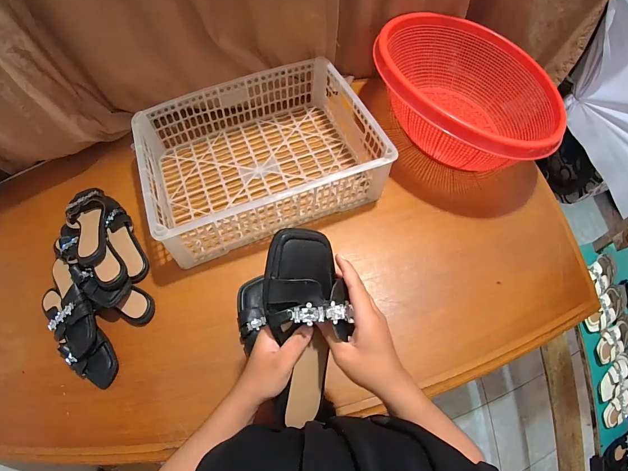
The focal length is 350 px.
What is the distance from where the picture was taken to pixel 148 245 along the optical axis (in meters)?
0.633

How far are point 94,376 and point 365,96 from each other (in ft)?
2.937

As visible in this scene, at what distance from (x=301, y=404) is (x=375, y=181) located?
43.6cm

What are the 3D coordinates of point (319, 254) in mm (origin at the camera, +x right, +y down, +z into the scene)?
(5, 20, 361)

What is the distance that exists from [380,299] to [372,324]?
29.8 centimetres

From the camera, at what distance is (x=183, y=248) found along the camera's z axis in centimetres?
58.1

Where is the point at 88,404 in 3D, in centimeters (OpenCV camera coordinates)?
(-43.0, 32.3, 50.3)

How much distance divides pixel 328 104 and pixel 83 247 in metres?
0.611

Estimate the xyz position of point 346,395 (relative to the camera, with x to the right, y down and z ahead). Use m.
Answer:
(0.057, 0.265, 0.533)

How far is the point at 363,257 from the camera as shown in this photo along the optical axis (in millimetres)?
655

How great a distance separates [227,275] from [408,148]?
0.496 metres

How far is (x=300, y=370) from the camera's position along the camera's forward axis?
36.2 centimetres

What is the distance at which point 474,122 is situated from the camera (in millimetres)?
829

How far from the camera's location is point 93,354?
51.8cm

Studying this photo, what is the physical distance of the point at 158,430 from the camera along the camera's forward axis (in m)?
0.501

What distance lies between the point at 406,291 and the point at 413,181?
25.3 centimetres

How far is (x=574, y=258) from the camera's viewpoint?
66.8 cm

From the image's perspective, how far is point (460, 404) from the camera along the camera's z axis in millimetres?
1170
